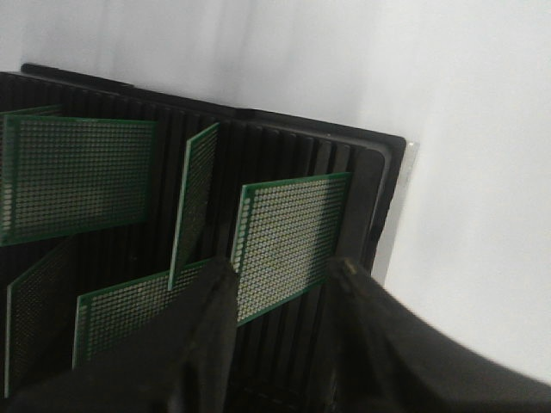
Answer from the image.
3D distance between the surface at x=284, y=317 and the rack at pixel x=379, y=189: 88 millimeters
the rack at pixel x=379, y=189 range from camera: 208 millimeters
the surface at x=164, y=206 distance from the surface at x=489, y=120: 184 millimeters
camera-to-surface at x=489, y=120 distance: 220 millimeters
